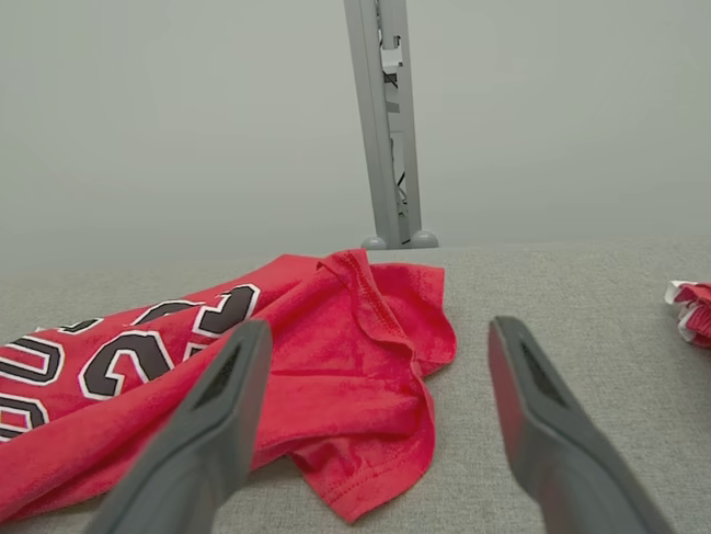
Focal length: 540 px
Taking the point at (103, 66) as the reference, the point at (49, 218) is farther away by 12.7 cm.
Between the point at (369, 413) and the point at (238, 376), the one closer to the camera is the point at (238, 376).
From the viewpoint of this photo, the point at (473, 372) is 31.1 cm away.
From where the picture was taken, the point at (16, 478) is about 24.1 cm away.
distance from the point at (422, 397) to the point at (49, 218) is roughly 77.8 cm
The point at (16, 478) lies at a distance from the point at (238, 376) of about 21.7 cm.
The depth of the point at (422, 397) is 26.5 cm.
